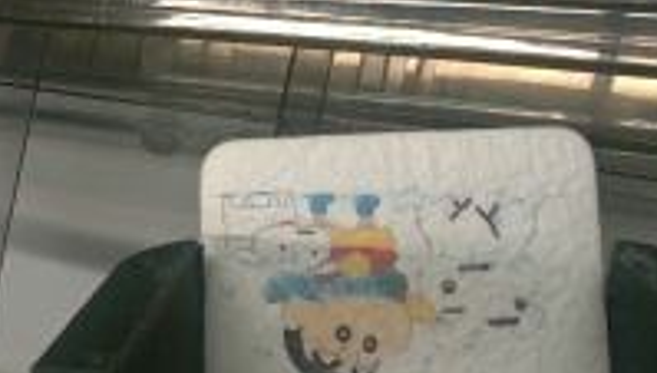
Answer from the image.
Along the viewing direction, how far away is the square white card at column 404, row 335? Estimated at 8.4 cm.
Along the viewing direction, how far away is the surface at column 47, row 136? Estimated at 25.7 cm.
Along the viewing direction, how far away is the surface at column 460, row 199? Estimated at 8.6 cm.
